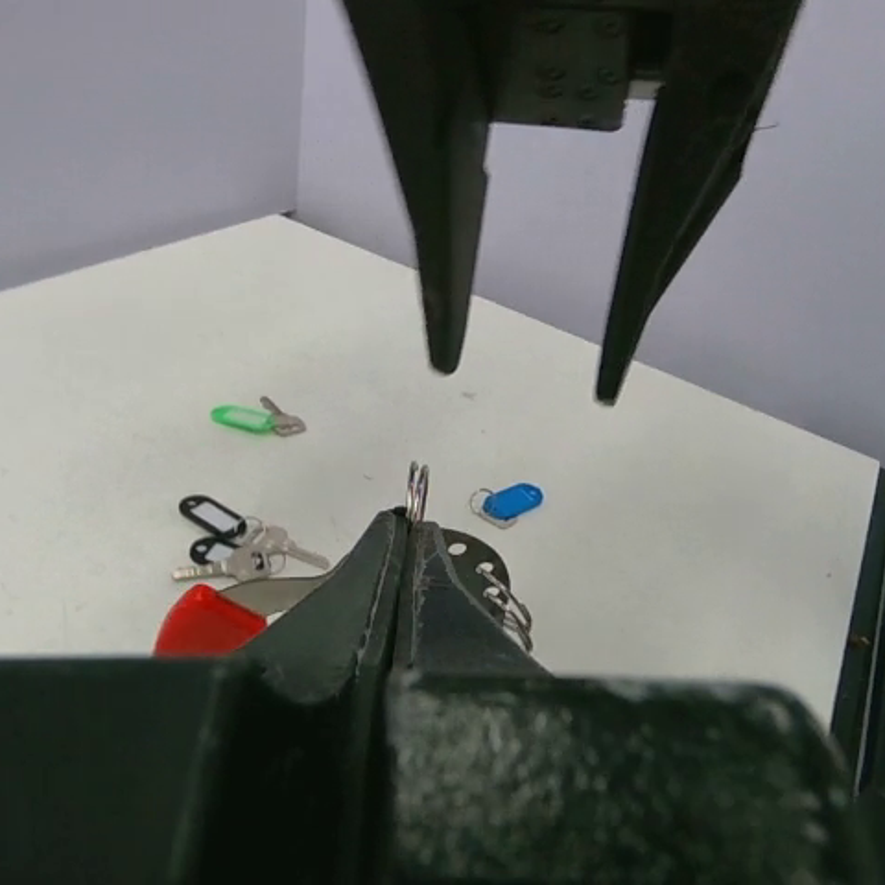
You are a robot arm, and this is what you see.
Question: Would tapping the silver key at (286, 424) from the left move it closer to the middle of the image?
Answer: yes

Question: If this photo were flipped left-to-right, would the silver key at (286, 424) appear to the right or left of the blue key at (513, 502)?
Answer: right

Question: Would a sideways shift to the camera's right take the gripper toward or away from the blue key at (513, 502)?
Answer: toward

